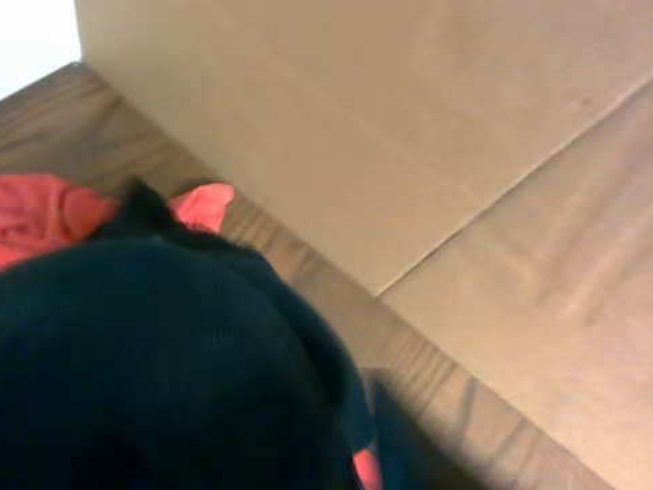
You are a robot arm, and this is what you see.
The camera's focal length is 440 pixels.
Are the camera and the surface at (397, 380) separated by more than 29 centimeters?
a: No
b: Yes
b
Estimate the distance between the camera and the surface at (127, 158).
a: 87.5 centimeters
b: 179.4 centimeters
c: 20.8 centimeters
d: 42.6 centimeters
d
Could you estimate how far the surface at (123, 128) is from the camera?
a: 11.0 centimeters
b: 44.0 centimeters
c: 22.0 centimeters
b
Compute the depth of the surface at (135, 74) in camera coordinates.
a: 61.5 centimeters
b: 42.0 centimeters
b
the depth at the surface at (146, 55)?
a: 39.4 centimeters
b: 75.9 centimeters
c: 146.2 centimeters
a
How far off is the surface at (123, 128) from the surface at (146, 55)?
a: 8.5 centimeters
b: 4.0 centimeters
a
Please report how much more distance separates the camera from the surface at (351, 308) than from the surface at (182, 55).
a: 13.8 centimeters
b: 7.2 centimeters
b
